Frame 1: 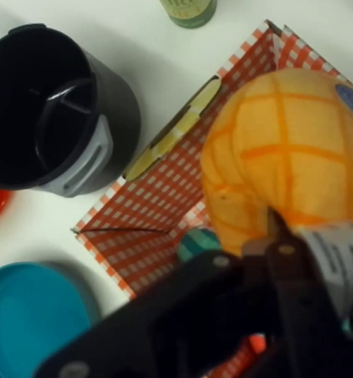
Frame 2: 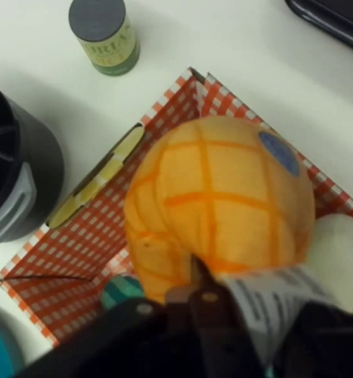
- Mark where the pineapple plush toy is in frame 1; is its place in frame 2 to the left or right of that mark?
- Left.
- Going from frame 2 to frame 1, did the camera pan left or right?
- Left.
